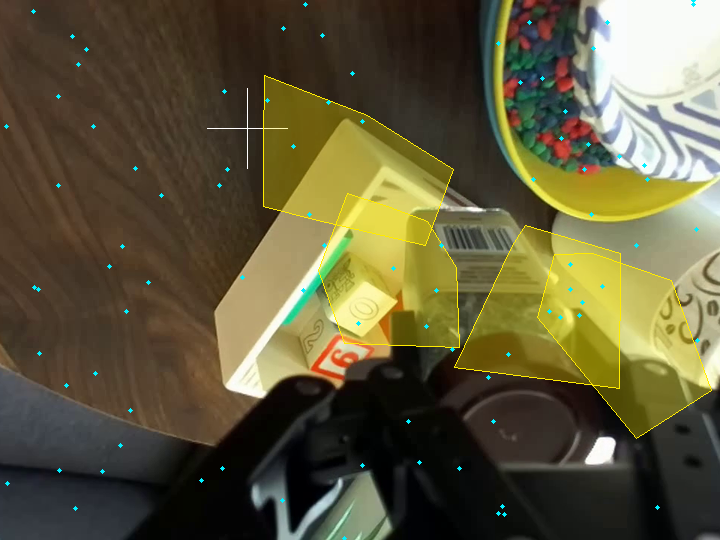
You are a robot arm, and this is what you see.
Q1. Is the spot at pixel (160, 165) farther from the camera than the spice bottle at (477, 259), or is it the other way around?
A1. The spot at pixel (160, 165)

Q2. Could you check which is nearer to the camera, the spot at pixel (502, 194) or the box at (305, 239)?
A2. The box at (305, 239)

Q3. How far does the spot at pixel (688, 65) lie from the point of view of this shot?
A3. 0.242 m

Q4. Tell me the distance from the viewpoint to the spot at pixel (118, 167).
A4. 0.260 m

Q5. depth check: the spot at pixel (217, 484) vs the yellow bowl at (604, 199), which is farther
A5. The yellow bowl at (604, 199)

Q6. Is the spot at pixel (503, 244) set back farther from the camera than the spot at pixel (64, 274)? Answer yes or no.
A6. No

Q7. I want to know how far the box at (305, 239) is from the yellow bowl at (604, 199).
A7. 0.150 m

